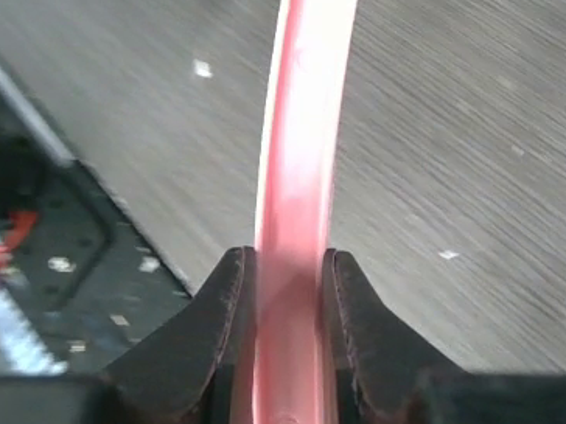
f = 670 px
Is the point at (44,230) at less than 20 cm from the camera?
no

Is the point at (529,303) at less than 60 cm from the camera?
yes

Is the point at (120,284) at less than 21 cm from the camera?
no

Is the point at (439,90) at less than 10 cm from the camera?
no

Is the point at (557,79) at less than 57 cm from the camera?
yes

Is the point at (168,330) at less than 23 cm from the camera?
yes

